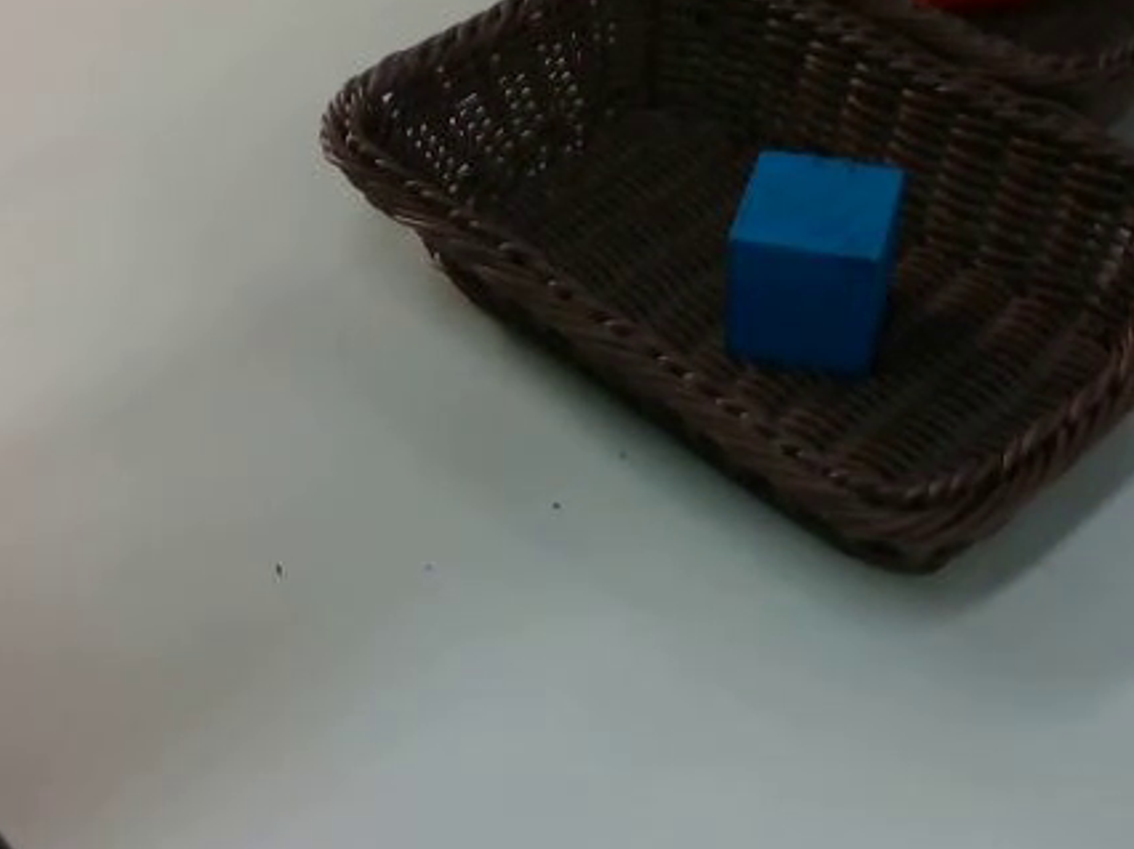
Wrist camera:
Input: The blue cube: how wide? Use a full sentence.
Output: To grasp the blue cube, the gripper must open about 0.051 m.
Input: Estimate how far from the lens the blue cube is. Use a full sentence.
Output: The z-distance from the camera to the blue cube is 0.524 m.
